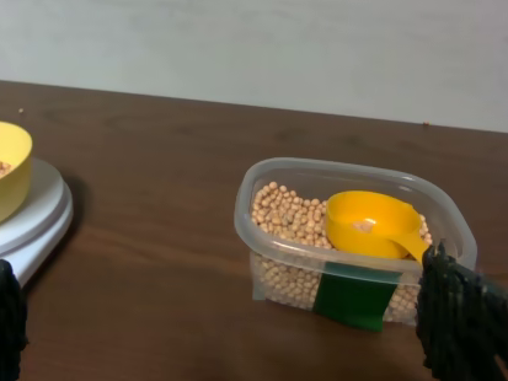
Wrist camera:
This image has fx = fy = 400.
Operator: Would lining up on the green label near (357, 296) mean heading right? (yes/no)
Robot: yes
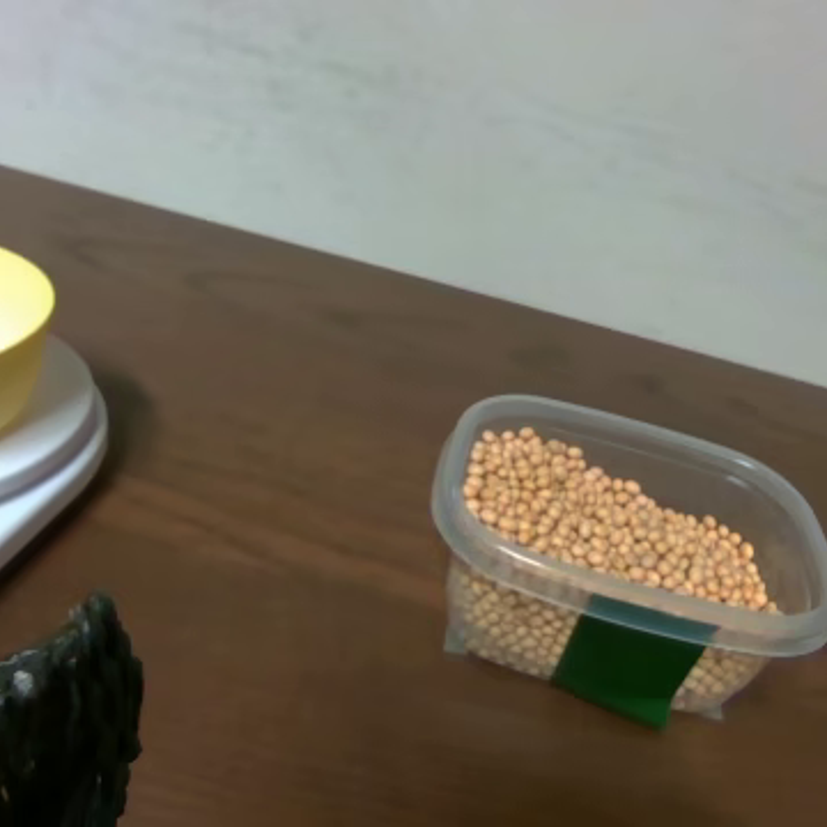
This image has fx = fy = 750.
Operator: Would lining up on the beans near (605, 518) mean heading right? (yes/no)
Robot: yes
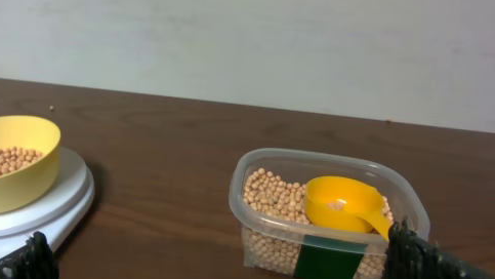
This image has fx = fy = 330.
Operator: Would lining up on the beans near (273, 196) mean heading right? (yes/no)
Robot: yes
